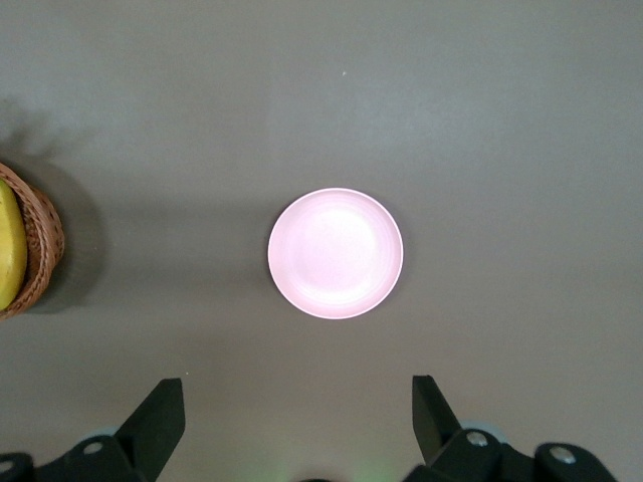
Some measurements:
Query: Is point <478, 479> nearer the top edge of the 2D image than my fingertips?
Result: no
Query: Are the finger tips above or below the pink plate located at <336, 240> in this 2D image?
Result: below
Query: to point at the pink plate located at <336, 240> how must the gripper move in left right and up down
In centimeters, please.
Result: right 3.3 centimeters, up 1.4 centimeters
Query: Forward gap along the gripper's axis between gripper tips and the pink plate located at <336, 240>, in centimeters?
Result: 42.2 centimeters
